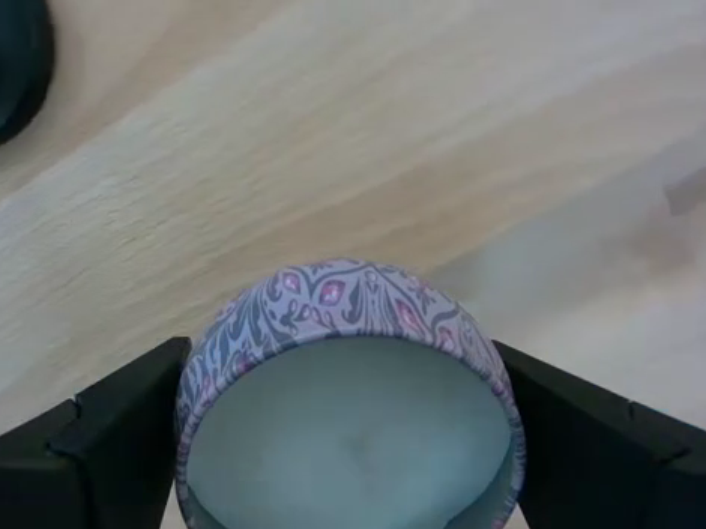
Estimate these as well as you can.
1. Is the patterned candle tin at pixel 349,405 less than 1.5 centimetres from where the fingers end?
no
